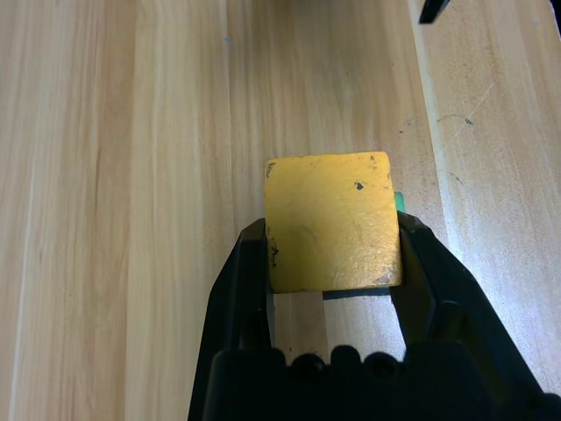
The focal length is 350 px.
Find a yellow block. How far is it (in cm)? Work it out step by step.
Position in the image: (330, 214)
Edge pixels: (327, 155), (336, 289)
Size in pixels = sqrt((336 - 327)**2 + (289 - 155)**2) = 134 px
True size ~ 4.0 cm
Distance from the camera = focal length * true size / size in pixels = 350 * 4.0 / 134 = 10.4 cm
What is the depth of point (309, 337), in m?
0.217
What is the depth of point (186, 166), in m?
0.255
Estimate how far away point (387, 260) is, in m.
0.099
